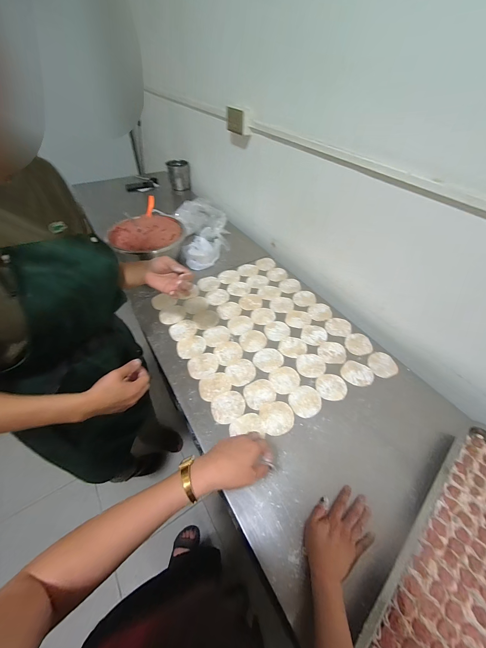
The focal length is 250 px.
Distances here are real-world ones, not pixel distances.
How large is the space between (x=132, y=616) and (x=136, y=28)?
3.07 meters

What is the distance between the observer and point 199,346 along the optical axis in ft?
2.42

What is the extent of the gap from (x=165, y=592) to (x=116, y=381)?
99.3 centimetres

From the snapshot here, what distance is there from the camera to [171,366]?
688 mm

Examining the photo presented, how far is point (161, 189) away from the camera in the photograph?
1519 mm

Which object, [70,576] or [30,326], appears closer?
[70,576]

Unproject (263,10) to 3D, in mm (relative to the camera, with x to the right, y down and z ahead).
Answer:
(60, -900, 714)

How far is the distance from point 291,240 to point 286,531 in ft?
3.06

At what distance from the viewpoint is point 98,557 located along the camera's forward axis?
11.08 inches

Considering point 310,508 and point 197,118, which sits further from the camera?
point 197,118

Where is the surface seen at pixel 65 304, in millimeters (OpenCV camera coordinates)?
(-331, -37, 463)

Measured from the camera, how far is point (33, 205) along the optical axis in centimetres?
43.3

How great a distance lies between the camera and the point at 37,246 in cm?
42.6

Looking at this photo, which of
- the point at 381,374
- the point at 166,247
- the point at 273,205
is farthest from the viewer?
the point at 273,205

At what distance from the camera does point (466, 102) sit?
553 millimetres

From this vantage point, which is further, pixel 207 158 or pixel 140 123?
pixel 140 123

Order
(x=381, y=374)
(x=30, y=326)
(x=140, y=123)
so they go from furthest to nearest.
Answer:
(x=140, y=123) > (x=381, y=374) > (x=30, y=326)

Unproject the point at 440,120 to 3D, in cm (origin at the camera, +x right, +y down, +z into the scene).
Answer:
(47.5, -49.0, 59.7)

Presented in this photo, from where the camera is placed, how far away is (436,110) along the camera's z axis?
60.0 centimetres

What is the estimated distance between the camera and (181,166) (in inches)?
54.58

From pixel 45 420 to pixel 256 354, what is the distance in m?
0.49

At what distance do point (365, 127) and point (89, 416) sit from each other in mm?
1011

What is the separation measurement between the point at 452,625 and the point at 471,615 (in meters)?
0.04
